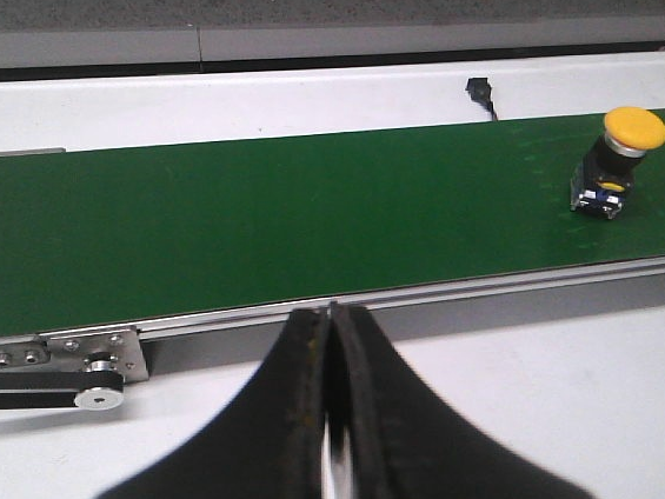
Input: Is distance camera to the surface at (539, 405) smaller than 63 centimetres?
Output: Yes
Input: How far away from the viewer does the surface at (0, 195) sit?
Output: Roughly 38.9 centimetres
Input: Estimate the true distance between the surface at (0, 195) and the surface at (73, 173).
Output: Roughly 4.8 centimetres
